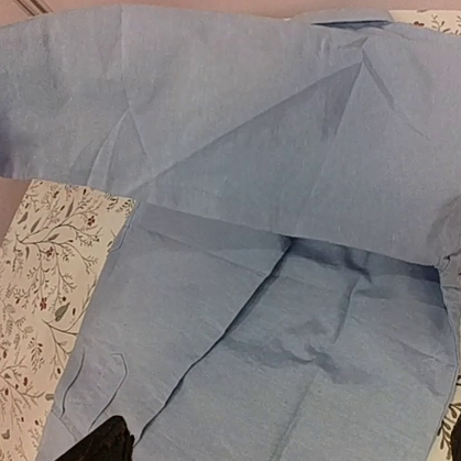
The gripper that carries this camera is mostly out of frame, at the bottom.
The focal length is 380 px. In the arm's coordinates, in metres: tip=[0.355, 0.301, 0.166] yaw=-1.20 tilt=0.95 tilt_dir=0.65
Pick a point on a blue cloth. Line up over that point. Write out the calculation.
Blue cloth: pixel (269, 336)
Where the gripper would land: (380, 422)
Gap right in the image ≈ -0.075 m
Gap up in the image ≈ 0.068 m
Image right, in the arm's axes = (cos(yaw), sin(yaw)) = (cos(-1.20), sin(-1.20)) = (0.362, -0.932)
Image up, in the arm's axes = (-sin(yaw), cos(yaw)) = (0.932, 0.362)
Move = gap right × image right + gap up × image up = -0.075 × (0.362, -0.932) + 0.068 × (0.932, 0.362) = (0.036, 0.095) m
New position = tip + move = (0.355, 0.301) + (0.036, 0.095) = (0.391, 0.396) m
Length of the move = √(0.036² + 0.095²) = 0.102 m
Lined up before moving (within 0.02 m)? 0.102 ≥ 0.02, so no
